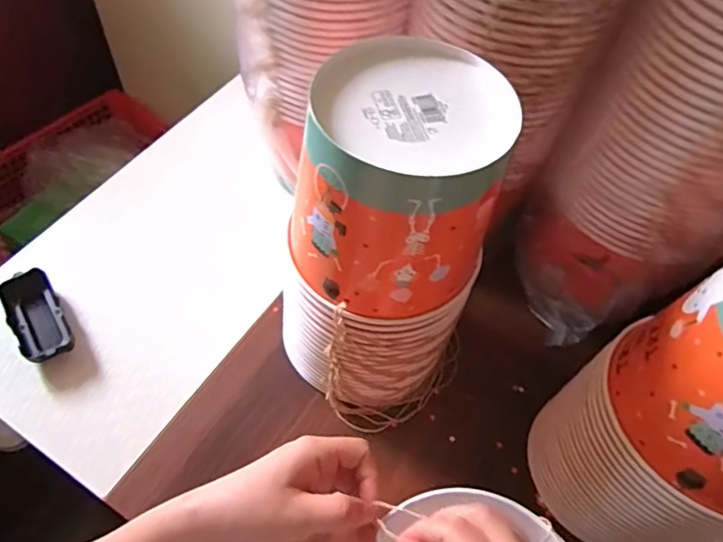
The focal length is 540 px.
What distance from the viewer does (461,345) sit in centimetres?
59.1

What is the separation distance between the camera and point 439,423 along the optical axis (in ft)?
1.775

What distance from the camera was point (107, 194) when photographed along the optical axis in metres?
0.668

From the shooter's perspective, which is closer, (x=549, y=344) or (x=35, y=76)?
(x=549, y=344)

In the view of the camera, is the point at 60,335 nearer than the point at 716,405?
No

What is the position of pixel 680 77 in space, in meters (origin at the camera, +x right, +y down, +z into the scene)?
(0.216, -0.130, 0.398)

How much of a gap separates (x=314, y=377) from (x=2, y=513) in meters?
1.066

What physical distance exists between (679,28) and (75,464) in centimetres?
58.9

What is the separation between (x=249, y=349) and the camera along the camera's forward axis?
0.560 m

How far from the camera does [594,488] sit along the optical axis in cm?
46.0

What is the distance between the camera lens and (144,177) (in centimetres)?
69.5

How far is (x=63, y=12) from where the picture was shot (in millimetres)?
991

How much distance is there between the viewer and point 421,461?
1.686 feet

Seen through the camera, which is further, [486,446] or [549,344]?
[549,344]

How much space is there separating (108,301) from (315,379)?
260mm

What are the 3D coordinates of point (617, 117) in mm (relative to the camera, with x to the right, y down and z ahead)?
(197, -117, 447)

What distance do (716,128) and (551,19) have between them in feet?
0.442

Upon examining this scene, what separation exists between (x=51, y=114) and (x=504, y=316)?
0.996 meters

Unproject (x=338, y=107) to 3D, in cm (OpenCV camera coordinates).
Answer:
(-1.6, -10.3, 35.0)

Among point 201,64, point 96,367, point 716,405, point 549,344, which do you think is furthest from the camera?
point 201,64

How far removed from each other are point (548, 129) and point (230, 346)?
0.369m

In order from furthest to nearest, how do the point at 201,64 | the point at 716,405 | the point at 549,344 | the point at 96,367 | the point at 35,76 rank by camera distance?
the point at 201,64, the point at 35,76, the point at 549,344, the point at 96,367, the point at 716,405

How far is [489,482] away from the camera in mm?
511
